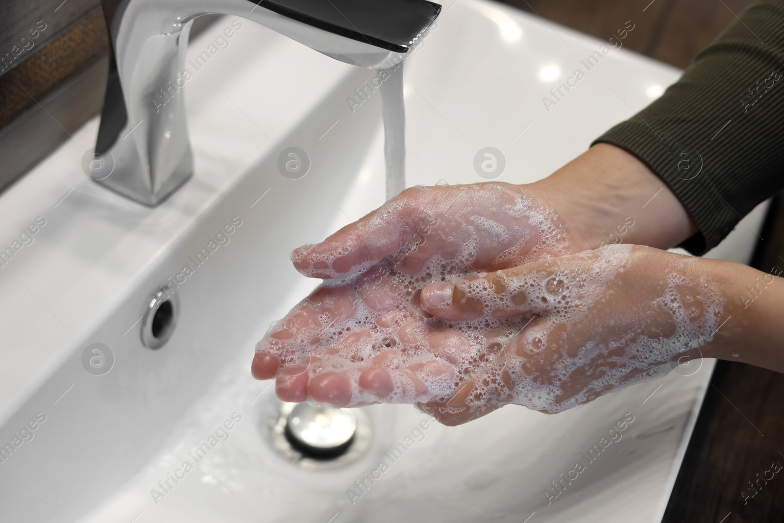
<question>Roughly how long would you say the sink drain @ [321, 435] is? I need it in inches.</question>
<answer>2.3</answer>
